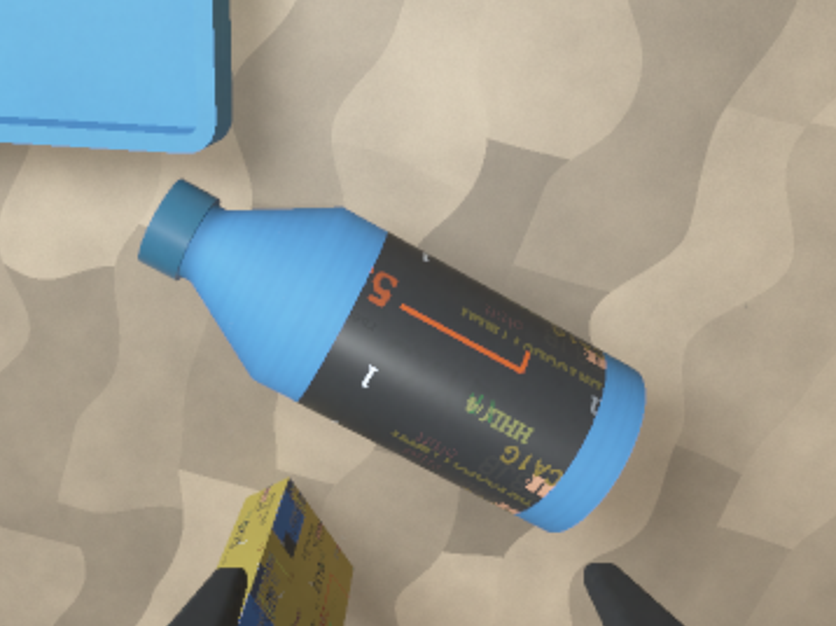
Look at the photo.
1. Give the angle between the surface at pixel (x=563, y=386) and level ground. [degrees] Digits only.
46
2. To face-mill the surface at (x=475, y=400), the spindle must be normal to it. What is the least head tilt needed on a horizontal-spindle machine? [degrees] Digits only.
75
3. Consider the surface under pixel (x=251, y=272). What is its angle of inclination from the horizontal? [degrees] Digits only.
35
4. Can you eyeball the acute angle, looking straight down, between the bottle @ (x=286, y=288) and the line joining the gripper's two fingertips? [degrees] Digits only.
29
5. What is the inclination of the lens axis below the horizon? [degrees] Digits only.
71
